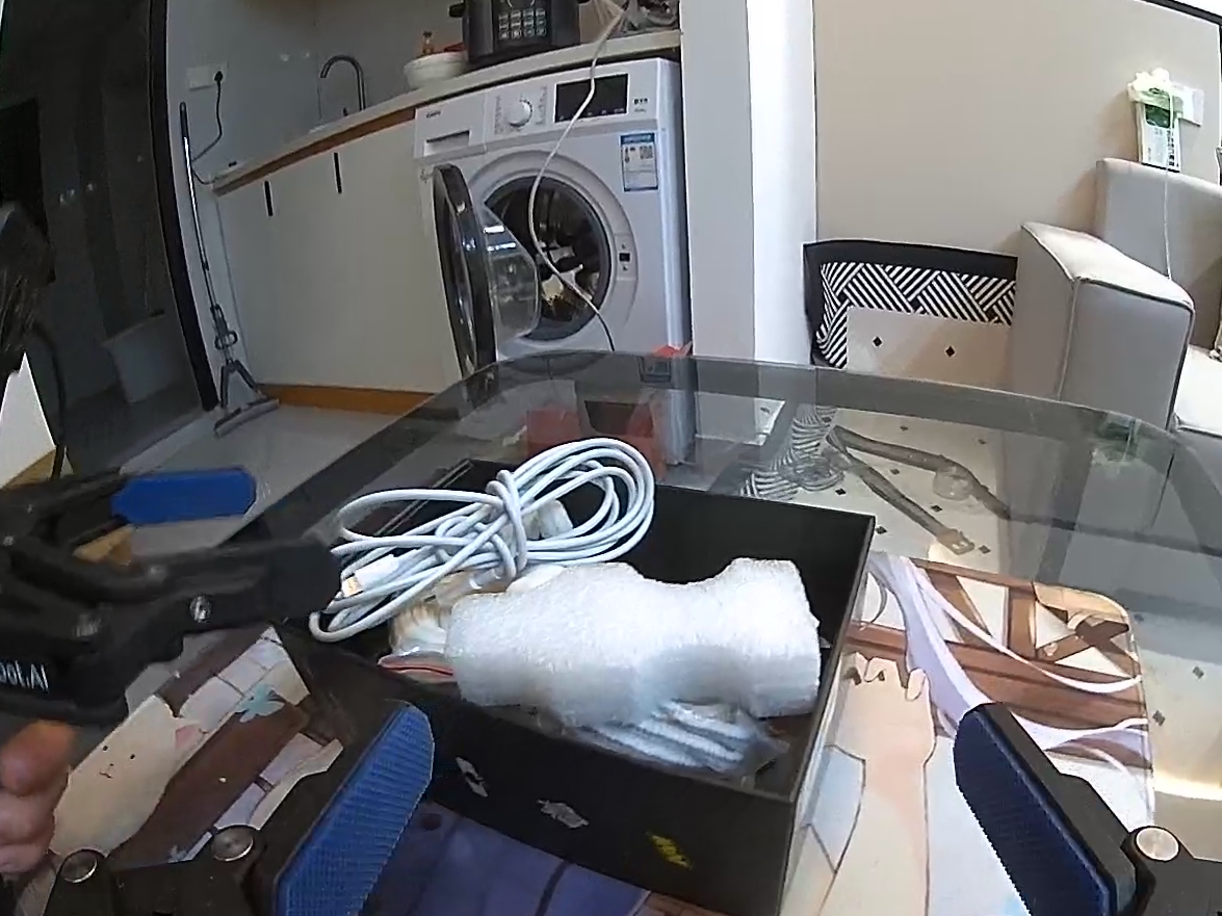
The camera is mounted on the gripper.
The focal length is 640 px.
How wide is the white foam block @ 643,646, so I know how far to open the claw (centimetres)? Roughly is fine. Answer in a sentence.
The white foam block @ 643,646 is roughly 4 centimetres across.

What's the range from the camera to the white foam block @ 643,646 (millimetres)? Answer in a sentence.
The white foam block @ 643,646 lies at roughly 146 millimetres from the camera.

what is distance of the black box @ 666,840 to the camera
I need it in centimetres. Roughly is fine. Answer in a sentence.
The distance between the lens and the black box @ 666,840 is 15 centimetres.

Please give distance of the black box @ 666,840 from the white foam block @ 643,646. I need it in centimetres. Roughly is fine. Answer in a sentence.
The vector from the black box @ 666,840 to the white foam block @ 643,646 has a length of 5 centimetres.

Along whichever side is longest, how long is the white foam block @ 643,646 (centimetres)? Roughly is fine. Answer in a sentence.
The longest measurement of the white foam block @ 643,646 is around 9 centimetres.

